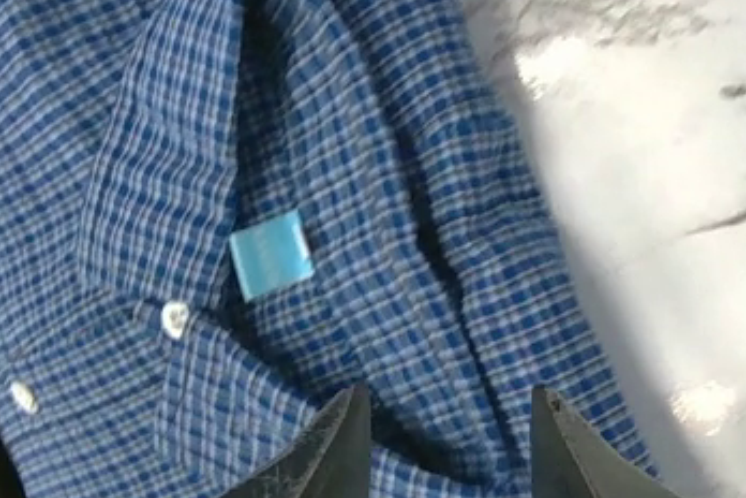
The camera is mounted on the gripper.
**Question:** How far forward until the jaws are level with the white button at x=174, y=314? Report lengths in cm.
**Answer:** 7.9 cm

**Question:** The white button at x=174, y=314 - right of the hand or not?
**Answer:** no

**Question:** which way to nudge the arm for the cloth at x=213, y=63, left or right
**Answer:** left

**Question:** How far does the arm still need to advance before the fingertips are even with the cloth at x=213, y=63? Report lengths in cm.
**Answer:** 11.8 cm

